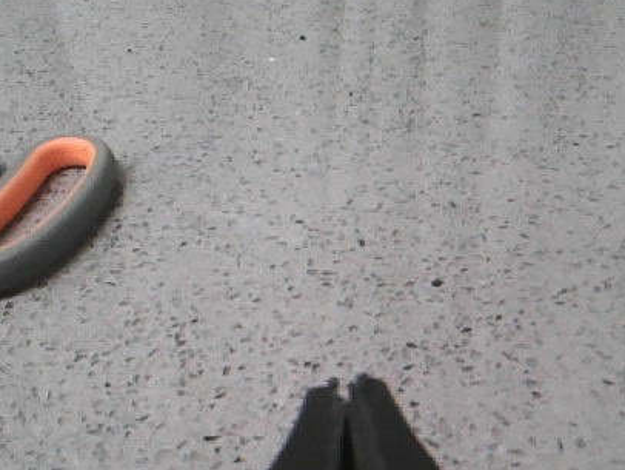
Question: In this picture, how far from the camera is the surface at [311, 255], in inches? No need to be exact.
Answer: 8in or so.

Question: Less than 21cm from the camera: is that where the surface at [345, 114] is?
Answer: no

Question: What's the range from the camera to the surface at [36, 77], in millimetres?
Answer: 320mm from the camera.

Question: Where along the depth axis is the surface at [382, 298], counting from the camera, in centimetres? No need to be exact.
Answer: Roughly 20cm.

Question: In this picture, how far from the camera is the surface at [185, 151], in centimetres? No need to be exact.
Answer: Roughly 27cm.

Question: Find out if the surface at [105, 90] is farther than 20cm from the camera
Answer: yes

